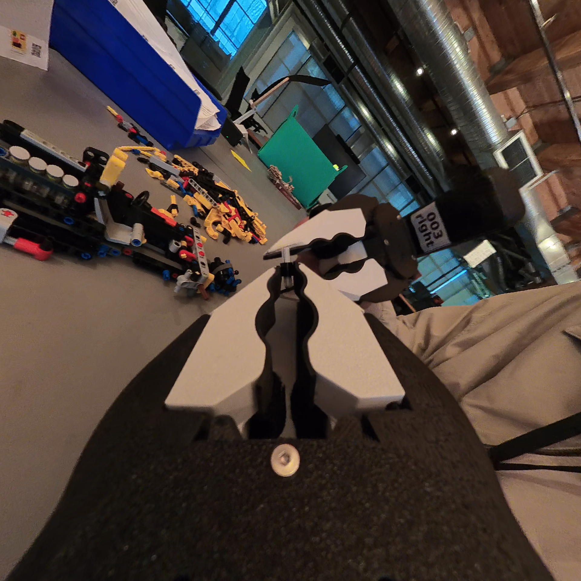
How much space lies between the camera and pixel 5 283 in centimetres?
13.3

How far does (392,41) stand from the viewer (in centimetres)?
377.5

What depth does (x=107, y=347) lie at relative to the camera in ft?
0.493

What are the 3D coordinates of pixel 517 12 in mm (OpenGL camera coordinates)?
(2368, 2902, -2542)

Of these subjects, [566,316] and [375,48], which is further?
[375,48]

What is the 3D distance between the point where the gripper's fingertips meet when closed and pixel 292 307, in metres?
0.240

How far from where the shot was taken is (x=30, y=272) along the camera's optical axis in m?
0.145

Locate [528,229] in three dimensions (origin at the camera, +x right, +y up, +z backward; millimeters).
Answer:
(3414, 875, -3496)

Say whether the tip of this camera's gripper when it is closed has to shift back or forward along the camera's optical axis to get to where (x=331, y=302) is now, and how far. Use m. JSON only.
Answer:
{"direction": "back", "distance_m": 0.051}

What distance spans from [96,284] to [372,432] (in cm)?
19.5

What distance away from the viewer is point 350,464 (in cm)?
4.9

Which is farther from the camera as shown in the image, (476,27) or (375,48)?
(375,48)

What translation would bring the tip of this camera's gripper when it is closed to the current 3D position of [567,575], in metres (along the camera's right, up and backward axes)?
(0.185, -0.205, -0.010)

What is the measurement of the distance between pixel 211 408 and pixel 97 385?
0.371 feet

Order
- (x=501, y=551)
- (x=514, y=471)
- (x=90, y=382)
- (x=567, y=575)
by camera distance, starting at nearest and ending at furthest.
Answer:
(x=501, y=551), (x=90, y=382), (x=567, y=575), (x=514, y=471)

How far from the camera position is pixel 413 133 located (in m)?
4.529

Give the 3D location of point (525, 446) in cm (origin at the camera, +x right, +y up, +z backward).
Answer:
(22.5, -14.9, -23.3)

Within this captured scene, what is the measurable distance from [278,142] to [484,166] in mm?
3490

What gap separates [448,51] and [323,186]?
277.3 centimetres

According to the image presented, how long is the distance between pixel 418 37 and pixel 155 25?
364.0 cm

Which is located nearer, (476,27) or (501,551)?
(501,551)

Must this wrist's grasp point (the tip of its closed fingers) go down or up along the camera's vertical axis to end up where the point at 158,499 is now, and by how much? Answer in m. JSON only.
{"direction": "down", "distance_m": 0.052}

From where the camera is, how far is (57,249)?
0.164 meters

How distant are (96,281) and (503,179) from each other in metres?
0.289

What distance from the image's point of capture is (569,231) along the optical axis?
143.91 inches

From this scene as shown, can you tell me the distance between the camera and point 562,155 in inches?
119.21

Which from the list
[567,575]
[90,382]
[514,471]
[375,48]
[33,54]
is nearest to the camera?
[90,382]
